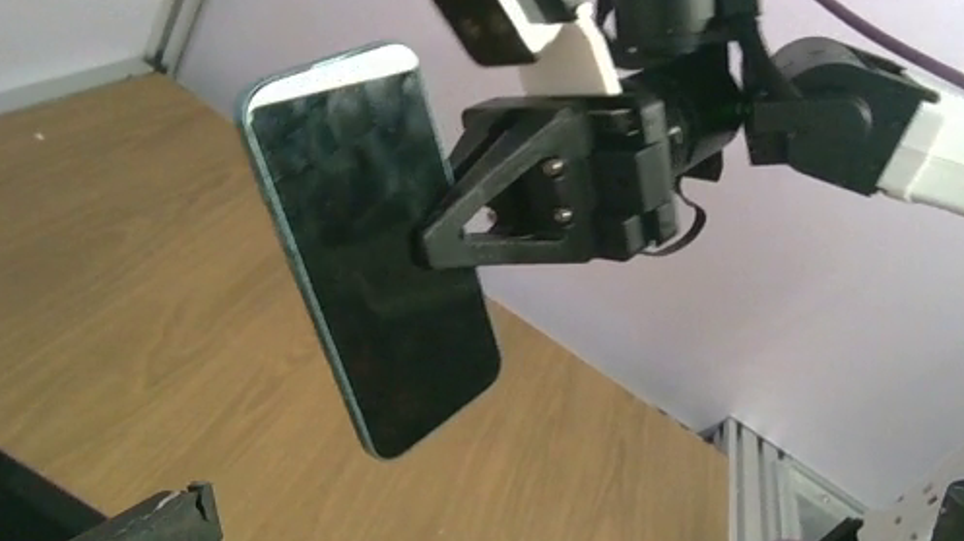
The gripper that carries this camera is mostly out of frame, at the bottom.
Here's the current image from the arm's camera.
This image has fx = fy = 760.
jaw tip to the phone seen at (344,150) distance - 19.2 cm
